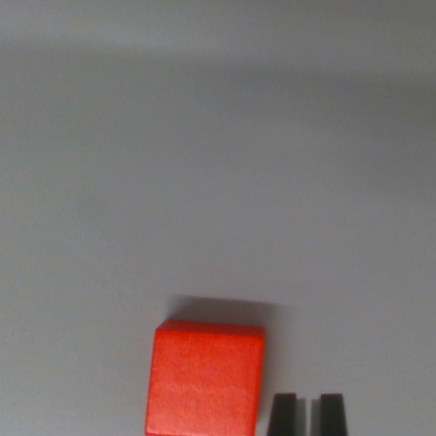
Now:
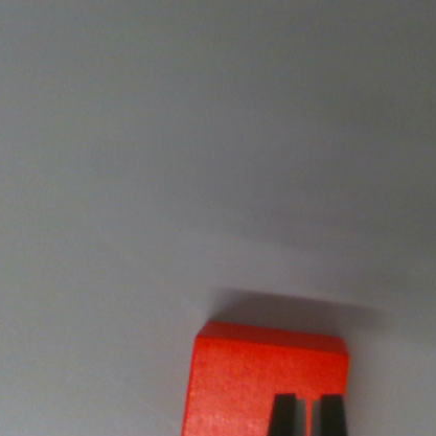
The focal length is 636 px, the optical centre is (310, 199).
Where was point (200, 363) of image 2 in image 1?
[159, 348]
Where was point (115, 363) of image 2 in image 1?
[100, 352]
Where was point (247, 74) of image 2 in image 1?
[187, 142]
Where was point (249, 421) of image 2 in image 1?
[194, 386]
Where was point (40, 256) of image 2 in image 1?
[43, 278]
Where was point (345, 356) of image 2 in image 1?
[261, 338]
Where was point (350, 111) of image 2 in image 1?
[262, 165]
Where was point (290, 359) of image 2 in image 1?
[222, 342]
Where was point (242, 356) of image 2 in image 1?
[188, 341]
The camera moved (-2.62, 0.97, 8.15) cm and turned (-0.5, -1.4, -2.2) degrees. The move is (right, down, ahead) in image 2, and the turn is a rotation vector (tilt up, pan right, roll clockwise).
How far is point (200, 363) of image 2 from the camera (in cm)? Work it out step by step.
Match in image 1: (159, 348)
Lens distortion: small
Without the rotation = (159, 348) rotated by (0.5, 1.4, 2.2) degrees = (170, 336)
Parallax in x = 170 − 200 = -30 px
Pixels from centre = 170 − 310 = -140 px
Depth = (focal length × move right − pixels from centre × move ahead) / parallax = (636 × (-2.62) − (-140) × 8.15) / (-30) = (-1666.32 − (-1141)) / (-30) = -525.32 / (-30) = 17.5 cm
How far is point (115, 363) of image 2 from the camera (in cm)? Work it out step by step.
Match in image 1: (100, 352)
Lens distortion: small
Without the rotation = (100, 352) rotated by (0.5, 1.4, 2.2) degrees = (112, 337)
Parallax in y = 337 − 363 = -26 px
Pixels from centre = 337 − 199 = 138 px
Depth = (focal length × move down − pixels from centre × move ahead) / parallax = (636 × 0.97 − 138 × 8.15) / (-26) = (616.92 − 1124.7) / (-26) = -507.78 / (-26) = 19.5 cm
